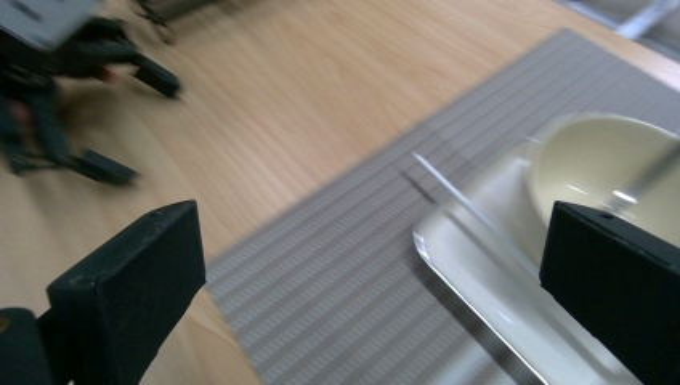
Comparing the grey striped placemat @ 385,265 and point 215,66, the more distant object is point 215,66.
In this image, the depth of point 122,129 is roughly 30.8 centimetres.
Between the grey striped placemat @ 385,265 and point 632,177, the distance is 17.6 centimetres.
